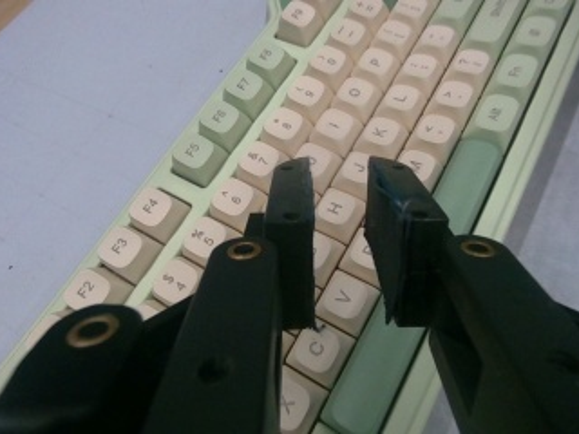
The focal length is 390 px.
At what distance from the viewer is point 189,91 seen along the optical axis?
0.785ft

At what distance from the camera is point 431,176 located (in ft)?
0.47

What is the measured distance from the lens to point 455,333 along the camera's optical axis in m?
0.08

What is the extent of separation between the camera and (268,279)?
0.231ft

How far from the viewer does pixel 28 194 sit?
23.4 centimetres

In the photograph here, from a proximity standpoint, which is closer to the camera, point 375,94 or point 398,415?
point 398,415

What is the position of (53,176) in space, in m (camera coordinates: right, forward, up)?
(-0.135, 0.235, 0.023)

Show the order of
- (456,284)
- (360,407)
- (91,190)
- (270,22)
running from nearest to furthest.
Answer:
1. (456,284)
2. (360,407)
3. (270,22)
4. (91,190)

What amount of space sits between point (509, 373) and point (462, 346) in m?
0.02

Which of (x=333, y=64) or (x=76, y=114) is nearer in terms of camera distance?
(x=333, y=64)

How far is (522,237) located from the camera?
153 millimetres

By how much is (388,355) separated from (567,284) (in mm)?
79

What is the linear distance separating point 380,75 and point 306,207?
0.11 meters

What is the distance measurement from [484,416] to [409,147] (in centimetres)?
11.3

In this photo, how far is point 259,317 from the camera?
6.1cm

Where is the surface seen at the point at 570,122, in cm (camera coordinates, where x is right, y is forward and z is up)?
(12.9, 17.0, 4.4)

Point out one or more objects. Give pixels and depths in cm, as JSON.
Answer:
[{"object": "keyboard", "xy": [406, 89], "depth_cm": 16.3}]

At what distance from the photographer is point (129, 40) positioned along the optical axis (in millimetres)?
275
